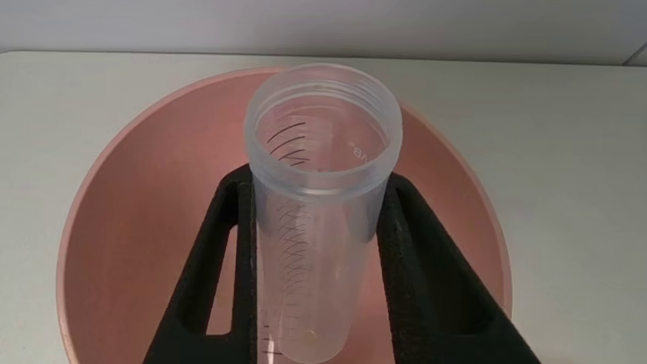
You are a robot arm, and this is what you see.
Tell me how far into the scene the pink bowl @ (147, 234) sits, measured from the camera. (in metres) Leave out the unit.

0.198

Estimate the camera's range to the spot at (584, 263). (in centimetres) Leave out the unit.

26.0

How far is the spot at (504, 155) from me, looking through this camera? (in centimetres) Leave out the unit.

27.9

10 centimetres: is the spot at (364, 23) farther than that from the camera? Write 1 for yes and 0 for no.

1

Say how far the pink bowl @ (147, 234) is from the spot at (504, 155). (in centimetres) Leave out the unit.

19.1

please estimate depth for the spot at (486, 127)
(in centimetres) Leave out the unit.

28.5

